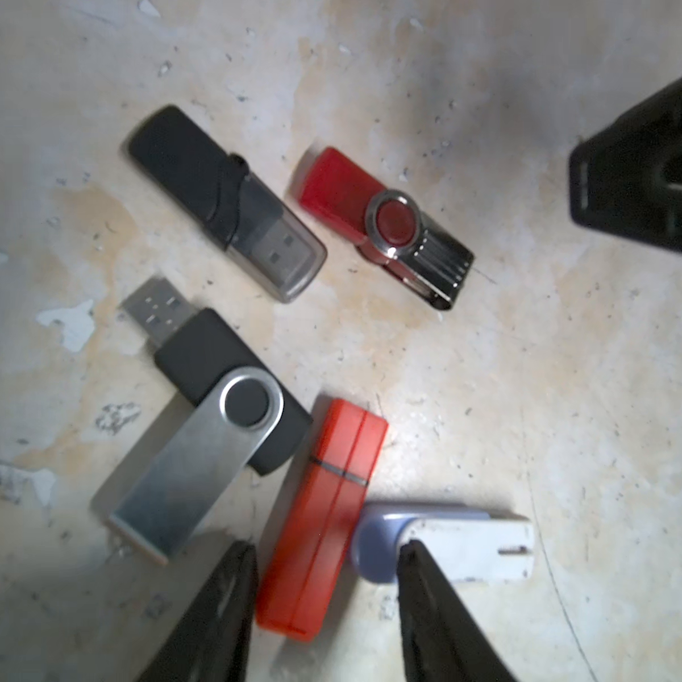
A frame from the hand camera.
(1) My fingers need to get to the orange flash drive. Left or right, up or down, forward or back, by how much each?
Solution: 0.1 inches left, 0.4 inches up and 0.0 inches forward
